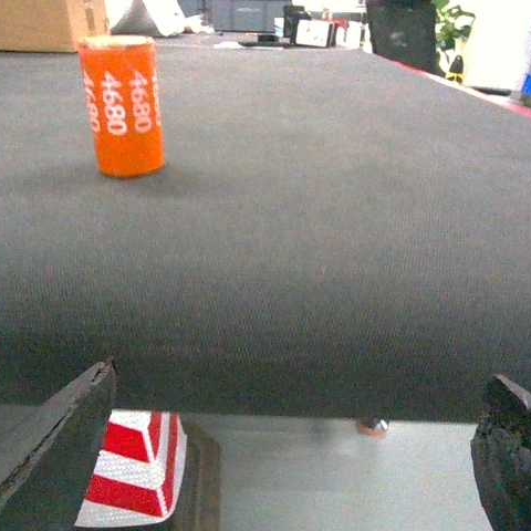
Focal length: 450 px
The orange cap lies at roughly 276 millimeters from the camera.
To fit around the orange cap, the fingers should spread 45 millimeters.
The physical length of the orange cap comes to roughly 85 millimeters.
